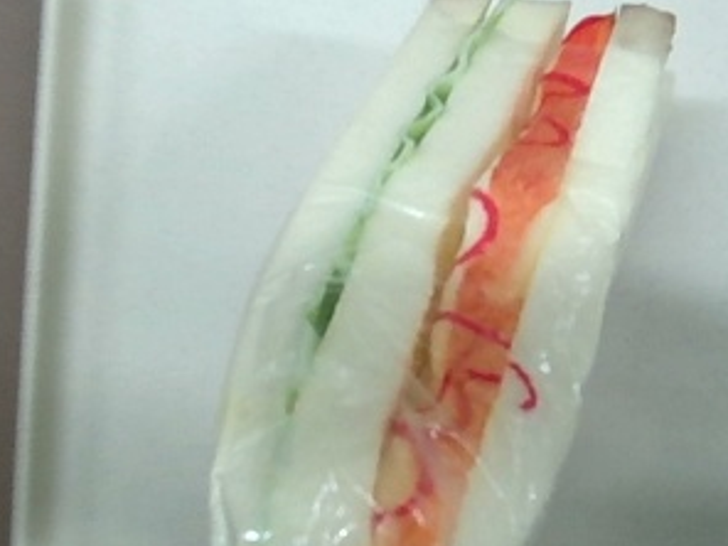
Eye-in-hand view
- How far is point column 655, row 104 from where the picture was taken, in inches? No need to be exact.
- Looks like 6 inches.
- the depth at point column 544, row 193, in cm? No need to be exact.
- It's roughly 15 centimeters from the lens.
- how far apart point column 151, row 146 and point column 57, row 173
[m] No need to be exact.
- About 0.03 meters.
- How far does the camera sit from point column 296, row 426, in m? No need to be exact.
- I'd estimate 0.13 meters.
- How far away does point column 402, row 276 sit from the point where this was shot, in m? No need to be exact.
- Around 0.14 meters.
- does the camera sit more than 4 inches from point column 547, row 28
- yep
